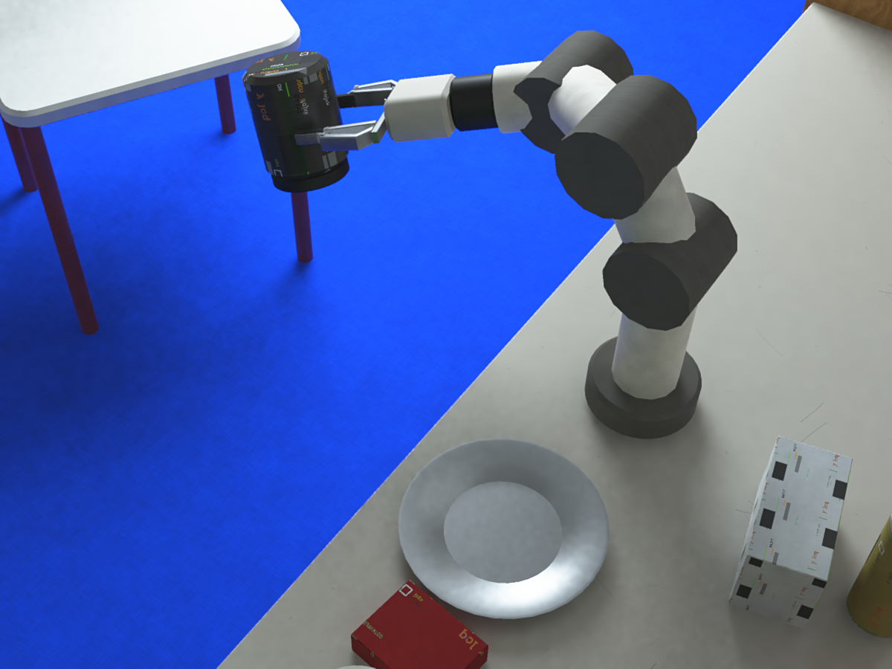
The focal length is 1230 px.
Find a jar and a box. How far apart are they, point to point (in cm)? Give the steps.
Jar: at (291, 108), depth: about 117.1 cm
Box: at (792, 532), depth: about 99.7 cm
Offset across the image: about 56.7 cm
Depth offset = 117.1 - 99.7 = 17.4 cm
Distance = sqrt(offset across the image^2 + depth offset^2) = sqrt(56.7^2 + 17.4^2) = 59.3 cm
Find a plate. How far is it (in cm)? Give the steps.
Position in the image: (503, 528)
Edges: (398, 523), (609, 533)
Span in the image = sqrt((609 - 398)^2 + (533 - 523)^2) = 211 px
Real span: about 18.3 cm
Distance from the camera = focal length * real span / span in the image = 1230 * 18.3 / 211 = 106.7 cm
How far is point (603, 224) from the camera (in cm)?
221.2
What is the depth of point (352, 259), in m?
2.14
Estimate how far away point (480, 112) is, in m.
1.16
